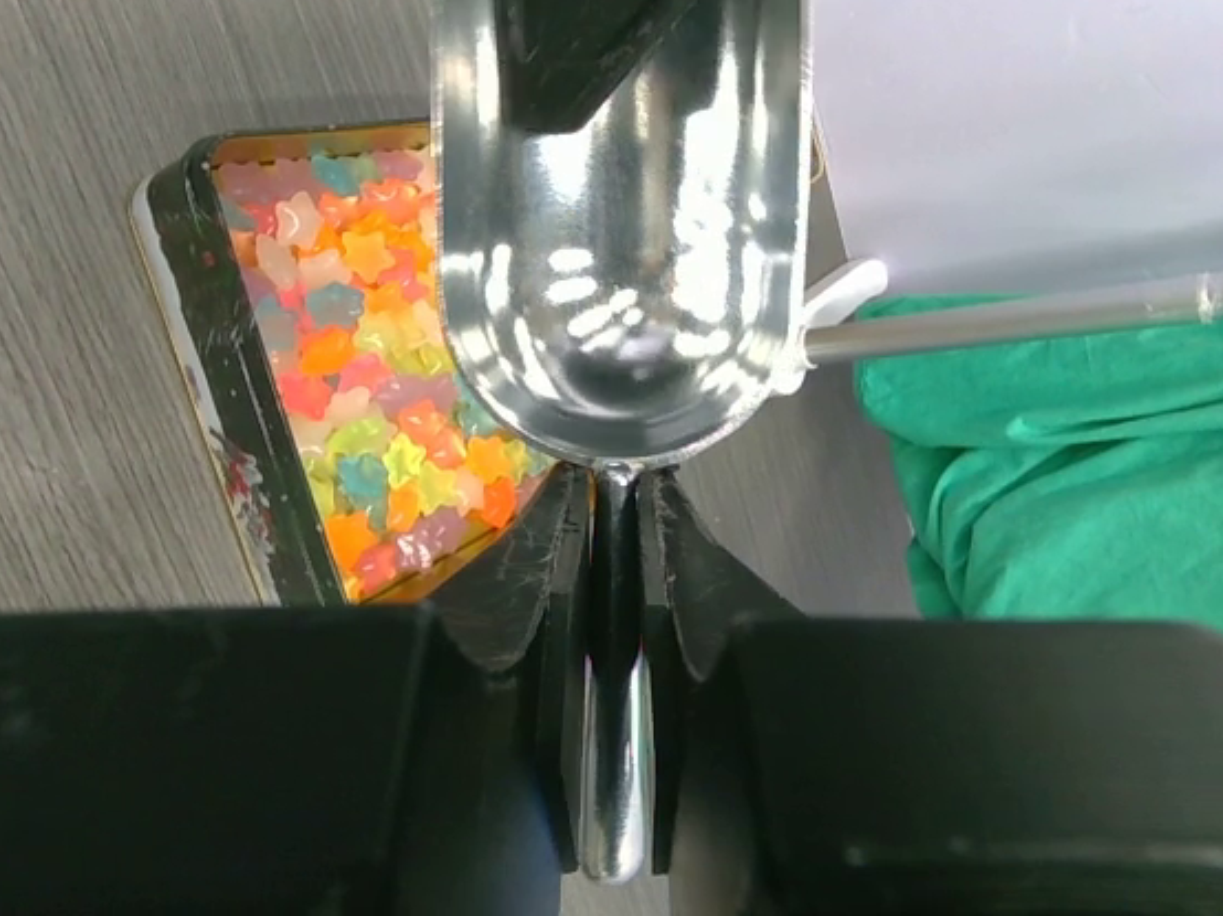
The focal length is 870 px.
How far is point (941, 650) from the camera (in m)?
0.034
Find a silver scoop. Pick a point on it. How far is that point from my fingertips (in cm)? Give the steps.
Where the fingertips would meet: pixel (616, 489), depth ≈ 14.9 cm
Silver scoop: pixel (621, 270), depth ≈ 14.4 cm
Ahead = object depth − fingertip depth = 14.4 − 14.9 = -0.5 cm
Right of the fingertips ≈ 0.1 cm
Down from the fingertips ≈ -3.7 cm
Total distance = √(ahead² + right² + down²) = √((-0.5)² + 0.1² + (-3.7)²) = 3.7 cm
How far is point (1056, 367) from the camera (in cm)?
49.1
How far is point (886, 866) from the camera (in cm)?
2.9
